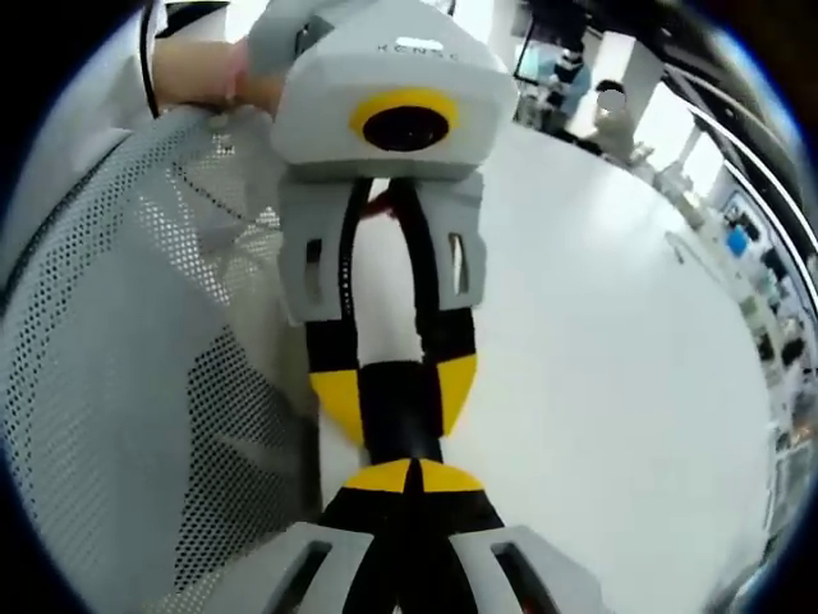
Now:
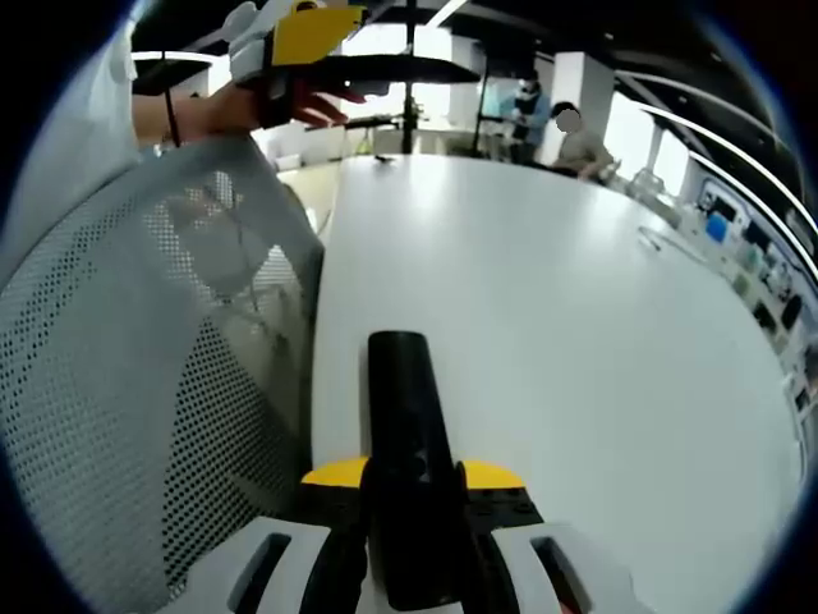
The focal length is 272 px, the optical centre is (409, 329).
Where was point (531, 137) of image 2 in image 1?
[566, 106]
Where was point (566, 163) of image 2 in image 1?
[597, 138]
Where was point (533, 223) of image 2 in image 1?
[557, 210]
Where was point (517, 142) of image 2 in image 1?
[550, 108]
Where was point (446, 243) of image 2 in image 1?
hidden
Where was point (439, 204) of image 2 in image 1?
hidden
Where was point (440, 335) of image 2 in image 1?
hidden
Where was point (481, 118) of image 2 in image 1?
[516, 77]
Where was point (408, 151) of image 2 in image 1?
hidden
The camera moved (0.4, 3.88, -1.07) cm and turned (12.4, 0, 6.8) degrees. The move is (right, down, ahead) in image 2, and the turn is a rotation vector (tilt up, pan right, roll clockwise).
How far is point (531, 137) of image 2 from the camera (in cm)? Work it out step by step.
In image 1: (566, 106)
Lens distortion: too large to triangulate
Depth by eye ≈ 172.8 cm
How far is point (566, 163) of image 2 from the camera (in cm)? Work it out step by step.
In image 1: (597, 138)
Lens distortion: too large to triangulate
Depth by eye ≈ 149.8 cm
